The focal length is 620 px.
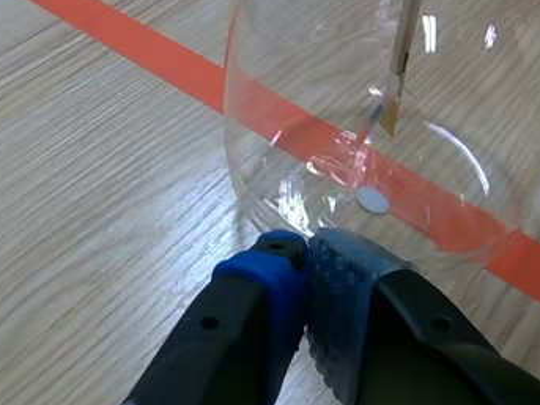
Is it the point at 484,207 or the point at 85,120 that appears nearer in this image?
the point at 484,207

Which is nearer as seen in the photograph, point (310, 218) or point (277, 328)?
point (277, 328)

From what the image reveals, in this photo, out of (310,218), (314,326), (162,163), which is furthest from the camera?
(162,163)

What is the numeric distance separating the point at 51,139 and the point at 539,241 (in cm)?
16.8

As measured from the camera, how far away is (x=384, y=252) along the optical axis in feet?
0.37

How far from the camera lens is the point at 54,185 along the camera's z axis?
0.683ft

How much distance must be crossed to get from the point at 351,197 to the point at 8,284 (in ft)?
0.34

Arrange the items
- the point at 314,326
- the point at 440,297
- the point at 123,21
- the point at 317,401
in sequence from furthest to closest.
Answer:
the point at 123,21, the point at 317,401, the point at 314,326, the point at 440,297

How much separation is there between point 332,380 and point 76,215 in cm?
11.3

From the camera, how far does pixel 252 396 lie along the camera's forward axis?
10.2cm

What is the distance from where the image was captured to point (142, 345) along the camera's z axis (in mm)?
168

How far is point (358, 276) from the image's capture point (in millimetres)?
105

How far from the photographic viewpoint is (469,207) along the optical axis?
19.2cm

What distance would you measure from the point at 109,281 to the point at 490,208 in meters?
0.12

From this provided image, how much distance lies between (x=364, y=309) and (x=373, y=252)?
0.01 metres

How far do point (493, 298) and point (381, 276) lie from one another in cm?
8.8

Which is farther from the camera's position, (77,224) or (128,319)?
(77,224)

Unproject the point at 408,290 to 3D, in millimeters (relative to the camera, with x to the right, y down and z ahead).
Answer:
(22, 14, 99)

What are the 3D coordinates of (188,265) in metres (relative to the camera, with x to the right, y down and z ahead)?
(-0.025, 0.019, 0.186)

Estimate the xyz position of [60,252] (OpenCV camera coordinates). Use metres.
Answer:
(-0.065, 0.016, 0.190)

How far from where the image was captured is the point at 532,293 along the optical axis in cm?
17.7

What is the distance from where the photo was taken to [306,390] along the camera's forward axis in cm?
15.9

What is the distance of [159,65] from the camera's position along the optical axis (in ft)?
0.82
